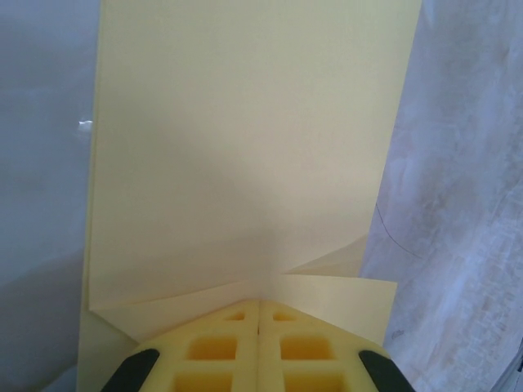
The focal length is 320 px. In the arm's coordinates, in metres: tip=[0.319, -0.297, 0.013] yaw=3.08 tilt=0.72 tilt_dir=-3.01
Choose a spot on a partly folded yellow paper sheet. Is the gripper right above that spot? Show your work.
Partly folded yellow paper sheet: at (245, 163)
Spot straight below the gripper: (258, 315)
Offset right in the picture ≈ -0.004 m
Offset up in the picture ≈ 0.045 m
Picture right, in the arm's axes = (cos(yaw), sin(yaw)) = (cos(3.08), sin(3.08)) = (-0.998, 0.062)
Picture up, in the arm's axes = (-sin(yaw), cos(yaw)) = (-0.062, -0.998)
Move = offset right * picture right + offset up * picture up = -0.004 * (-0.998, 0.062) + 0.045 * (-0.062, -0.998) = (0.001, -0.045) m
New position = tip + move = (0.319, -0.297) + (0.001, -0.045) = (0.320, -0.342) m
Distance to move = sqrt(0.001^2 + (-0.045)^2) = 0.045 m
Lined up (within 0.02 m)? 0.045 >= 0.02, so no
